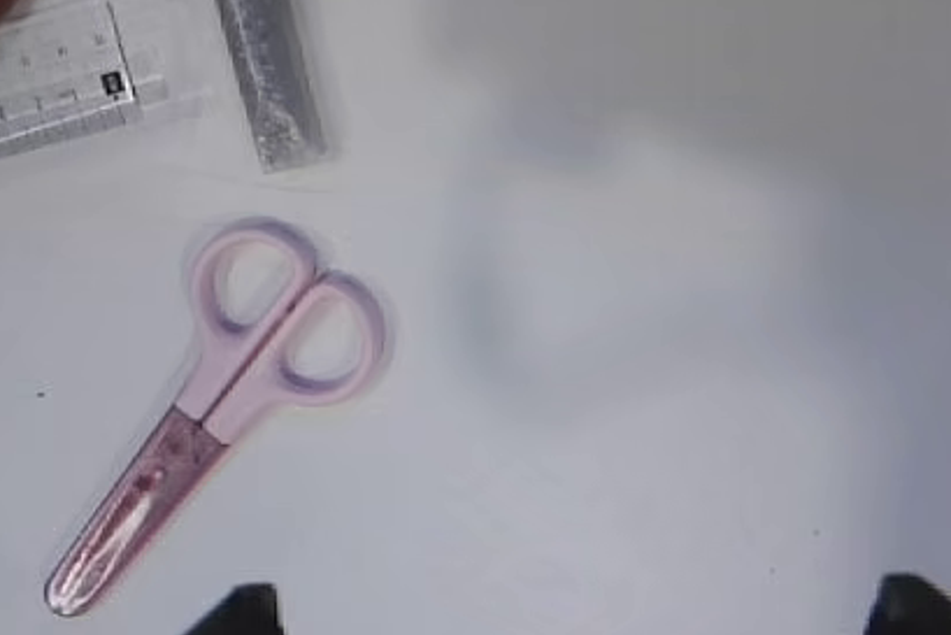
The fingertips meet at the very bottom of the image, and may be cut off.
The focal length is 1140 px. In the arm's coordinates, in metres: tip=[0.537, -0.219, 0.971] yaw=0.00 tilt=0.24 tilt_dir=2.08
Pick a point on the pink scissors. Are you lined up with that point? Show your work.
Pink scissors: at (240, 380)
Spot straight below the gripper: (635, 321)
Error right in the image ≈ -0.103 m
Error up in the image ≈ -0.017 m
Image right, in the arm's axes = (cos(yaw), sin(yaw)) = (cos(0.00), sin(0.00)) = (1.000, 0.000)
Image up, in the arm's axes = (-sin(yaw), cos(yaw)) = (0.000, 1.000)
Move = error right · image right + error up · image up = -0.103 · (1.000, 0.000) + (-0.017) · (0.000, 1.000) = (-0.103, -0.017) m
Goal = tip + move = (0.537, -0.219) + (-0.103, -0.017) = (0.434, -0.236) m
Distance to move = √((-0.103)² + (-0.017)²) = 0.104 m
Lined up (within 0.02 m)? 0.104 ≥ 0.02, so no
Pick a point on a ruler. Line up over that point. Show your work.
Ruler: at (80, 68)
Spot straight below the gripper: (635, 321)
Error right in the image ≈ -0.137 m
Error up in the image ≈ 0.062 m
Image right, in the arm's axes = (cos(yaw), sin(yaw)) = (cos(0.00), sin(0.00)) = (1.000, 0.000)
Image up, in the arm's axes = (-sin(yaw), cos(yaw)) = (0.000, 1.000)
Move = error right · image right + error up · image up = -0.137 · (1.000, 0.000) + 0.062 · (0.000, 1.000) = (-0.137, 0.062) m
Goal = tip + move = (0.537, -0.219) + (-0.137, 0.062) = (0.400, -0.157) m
Distance to move = √((-0.137)² + 0.062²) = 0.150 m
Lined up before moving (within 0.02 m)? 0.150 ≥ 0.02, so no
